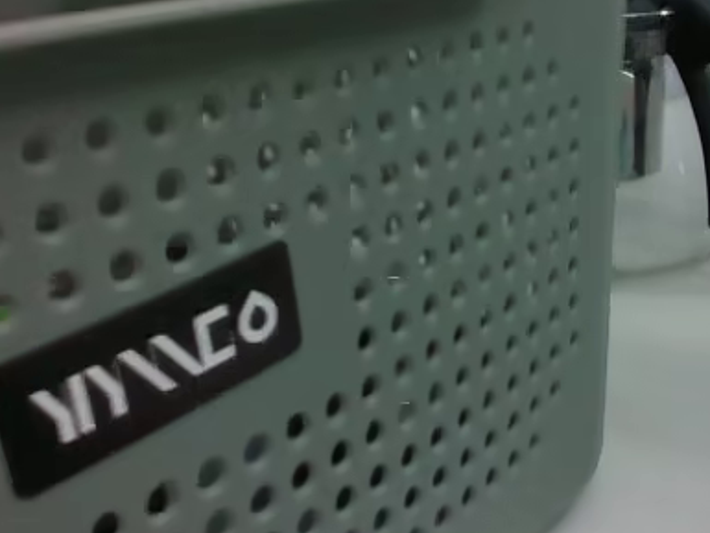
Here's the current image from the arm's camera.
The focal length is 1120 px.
### Measured from the camera, is the point at x=607, y=142 farther than the point at x=419, y=71?
A) No
B) Yes
B) Yes

### In this photo, does the point at x=292, y=432 lie less than 100 mm from the point the shot was taken from?
A) Yes
B) No
B) No

### What's the distance from my viewpoint to the point at x=159, y=21?
A) 163 mm
B) 253 mm
A) 163 mm

### If I'm looking through this camera, how far away is the point at x=65, y=54?
A) 91 mm
B) 156 mm
B) 156 mm

### Could you estimate how far the point at x=257, y=358 is from the camera?
A) 283 mm
B) 198 mm
C) 138 mm
B) 198 mm

### In this photo, does the point at x=402, y=493 lie less than 100 mm from the point the shot was taken from?
A) No
B) Yes
A) No

